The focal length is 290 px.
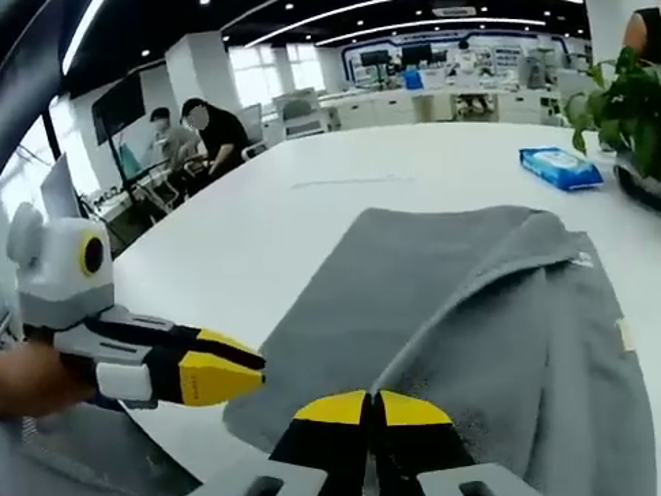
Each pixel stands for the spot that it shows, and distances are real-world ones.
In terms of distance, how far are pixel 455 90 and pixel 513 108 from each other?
0.64 m

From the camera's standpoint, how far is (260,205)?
2.032ft

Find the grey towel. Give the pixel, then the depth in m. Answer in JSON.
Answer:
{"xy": [464, 331], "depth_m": 0.199}

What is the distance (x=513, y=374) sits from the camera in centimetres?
16.3

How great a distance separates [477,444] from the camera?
13.2 centimetres

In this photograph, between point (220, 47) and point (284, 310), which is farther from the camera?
point (220, 47)

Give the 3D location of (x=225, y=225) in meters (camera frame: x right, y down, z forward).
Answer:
(-0.221, -0.047, 0.576)

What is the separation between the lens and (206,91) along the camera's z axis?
3100 millimetres

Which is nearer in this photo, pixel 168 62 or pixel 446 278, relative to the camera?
pixel 446 278

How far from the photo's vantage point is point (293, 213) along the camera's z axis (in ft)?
1.75

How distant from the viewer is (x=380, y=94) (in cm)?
253.4

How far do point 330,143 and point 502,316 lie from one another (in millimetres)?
913

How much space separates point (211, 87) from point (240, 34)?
1.70 m

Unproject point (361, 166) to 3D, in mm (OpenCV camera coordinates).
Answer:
(73, -196, 673)

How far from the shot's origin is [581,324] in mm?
176

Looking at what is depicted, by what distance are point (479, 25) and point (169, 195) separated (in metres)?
6.52

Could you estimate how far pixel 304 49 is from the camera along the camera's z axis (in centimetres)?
537.2

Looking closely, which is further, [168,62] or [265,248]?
[168,62]
